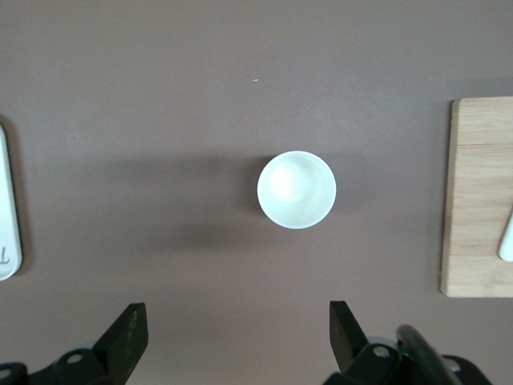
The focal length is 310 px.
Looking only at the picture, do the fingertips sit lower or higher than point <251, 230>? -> lower
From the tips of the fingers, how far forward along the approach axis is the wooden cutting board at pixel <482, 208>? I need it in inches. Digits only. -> 7.9
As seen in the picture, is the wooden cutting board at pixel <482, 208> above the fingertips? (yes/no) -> yes
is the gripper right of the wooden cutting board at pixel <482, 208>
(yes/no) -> no
